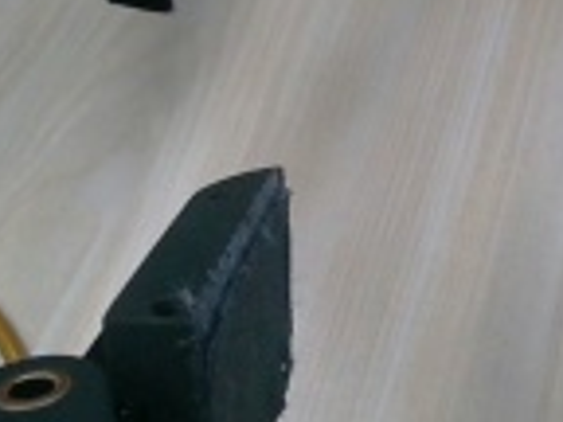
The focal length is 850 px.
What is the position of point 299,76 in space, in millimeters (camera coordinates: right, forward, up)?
(6, 258, 41)

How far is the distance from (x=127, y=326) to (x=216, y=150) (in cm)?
17.6

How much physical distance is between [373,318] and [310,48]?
0.094 m

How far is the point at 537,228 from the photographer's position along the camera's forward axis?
0.697ft

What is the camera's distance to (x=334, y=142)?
0.791 ft

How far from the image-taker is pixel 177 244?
88mm

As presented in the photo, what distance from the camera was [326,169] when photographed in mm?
237

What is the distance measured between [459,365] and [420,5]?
12.0 cm

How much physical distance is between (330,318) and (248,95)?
0.258 feet

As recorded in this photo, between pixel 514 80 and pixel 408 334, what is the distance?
8.4 centimetres

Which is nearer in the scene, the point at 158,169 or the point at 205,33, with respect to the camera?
the point at 158,169

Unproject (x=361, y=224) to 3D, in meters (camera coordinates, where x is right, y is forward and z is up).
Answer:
(0.022, 0.225, -0.004)

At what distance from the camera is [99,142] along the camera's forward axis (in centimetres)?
25.9

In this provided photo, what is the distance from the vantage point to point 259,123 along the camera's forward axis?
251 mm

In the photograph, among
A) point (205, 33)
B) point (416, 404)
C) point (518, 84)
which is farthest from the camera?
point (205, 33)

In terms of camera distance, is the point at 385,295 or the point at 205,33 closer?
the point at 385,295

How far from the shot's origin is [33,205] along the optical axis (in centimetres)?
25.1

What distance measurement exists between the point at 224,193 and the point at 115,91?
178mm

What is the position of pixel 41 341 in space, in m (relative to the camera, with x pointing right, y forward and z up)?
(-0.058, 0.227, -0.033)

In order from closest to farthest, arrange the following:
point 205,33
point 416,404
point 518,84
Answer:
1. point 416,404
2. point 518,84
3. point 205,33

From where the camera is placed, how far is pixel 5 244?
246 mm

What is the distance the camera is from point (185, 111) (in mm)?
259
